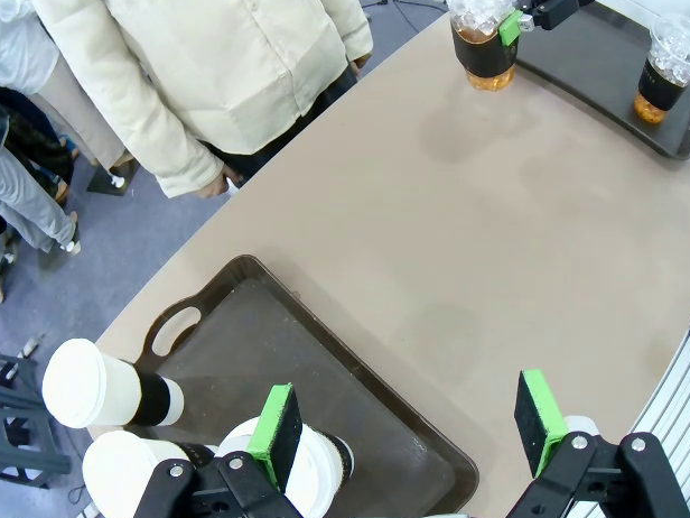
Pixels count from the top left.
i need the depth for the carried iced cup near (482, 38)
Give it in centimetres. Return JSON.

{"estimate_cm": 33.3}

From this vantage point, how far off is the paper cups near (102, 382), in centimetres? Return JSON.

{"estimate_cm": 31.8}

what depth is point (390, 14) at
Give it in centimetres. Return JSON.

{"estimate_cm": 207.5}

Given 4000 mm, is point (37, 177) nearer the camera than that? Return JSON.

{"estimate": true}

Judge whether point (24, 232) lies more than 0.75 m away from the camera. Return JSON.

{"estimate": true}

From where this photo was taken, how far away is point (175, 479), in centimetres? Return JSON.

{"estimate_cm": 8.3}

